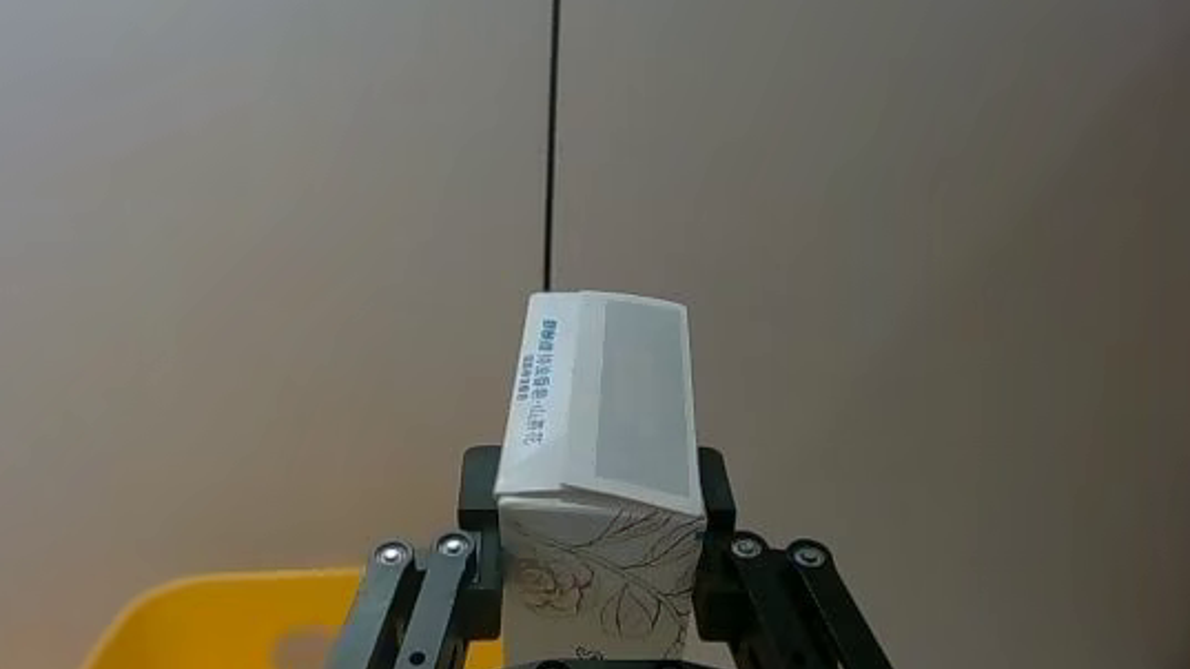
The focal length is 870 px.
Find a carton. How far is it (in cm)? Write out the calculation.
Pixel: (597, 477)
Edge pixels: (497, 478), (696, 472)
Apparent size = sqrt((696 - 497)**2 + (478 - 472)**2) = 199 px
Real size ~ 3.4 cm
Depth = focal length * real size / apparent size = 870 * 3.4 / 199 = 14.9 cm
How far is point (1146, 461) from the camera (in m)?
0.530
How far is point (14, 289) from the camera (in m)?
0.423
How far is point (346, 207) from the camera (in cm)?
44.2
